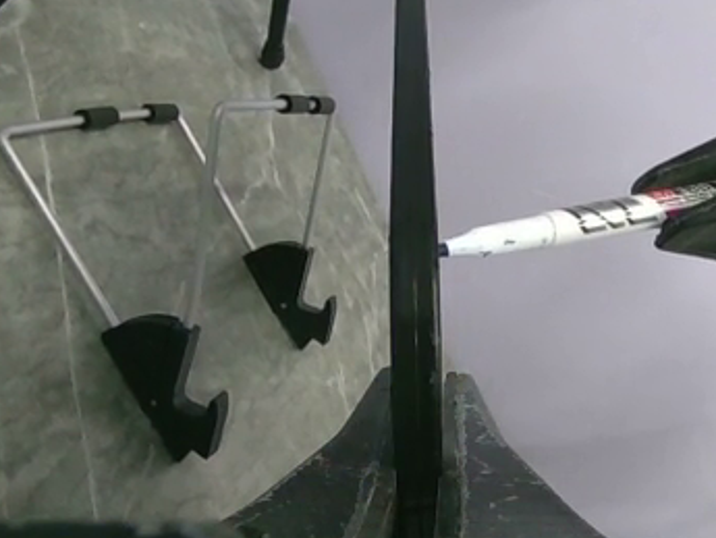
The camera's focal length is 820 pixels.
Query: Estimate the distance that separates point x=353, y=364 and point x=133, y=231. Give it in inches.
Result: 8.2 in
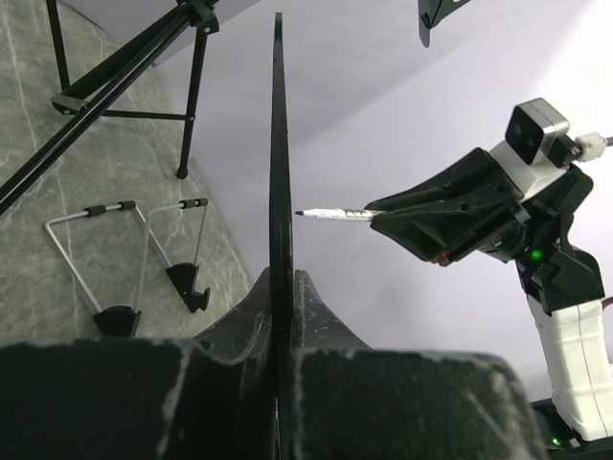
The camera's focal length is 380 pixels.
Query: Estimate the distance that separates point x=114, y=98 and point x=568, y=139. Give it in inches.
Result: 15.0 in
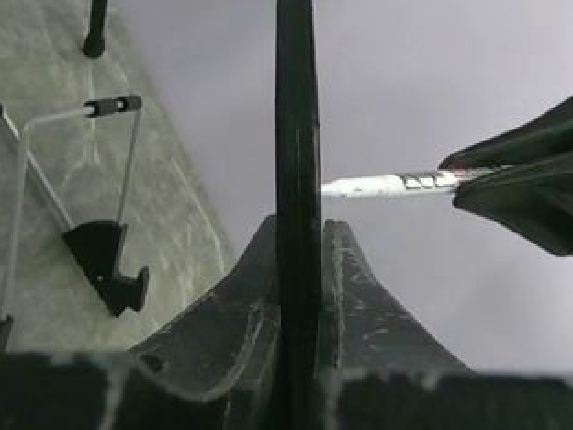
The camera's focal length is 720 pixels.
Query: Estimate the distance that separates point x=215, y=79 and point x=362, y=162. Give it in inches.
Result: 7.4 in
